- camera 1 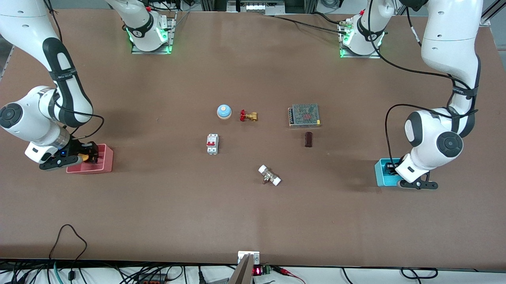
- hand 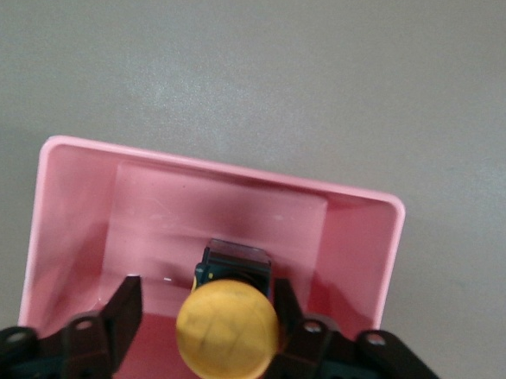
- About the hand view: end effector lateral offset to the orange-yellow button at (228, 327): Right by 0.009 metres.
